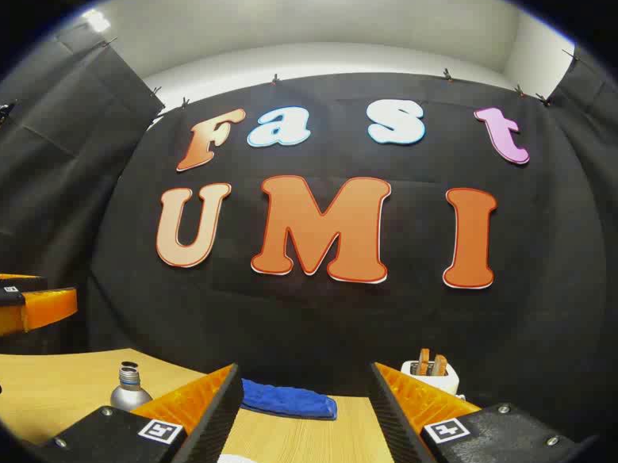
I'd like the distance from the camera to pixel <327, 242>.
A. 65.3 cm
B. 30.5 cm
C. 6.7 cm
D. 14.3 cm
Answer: A
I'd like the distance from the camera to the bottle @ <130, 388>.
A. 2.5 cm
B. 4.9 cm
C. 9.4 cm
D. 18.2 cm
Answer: D
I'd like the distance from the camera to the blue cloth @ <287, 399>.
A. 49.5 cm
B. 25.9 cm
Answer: A
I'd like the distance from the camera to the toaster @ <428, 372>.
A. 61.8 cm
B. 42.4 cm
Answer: B
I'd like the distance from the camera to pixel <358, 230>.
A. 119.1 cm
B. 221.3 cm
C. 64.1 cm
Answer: C
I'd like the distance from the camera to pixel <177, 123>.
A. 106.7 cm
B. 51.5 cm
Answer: A
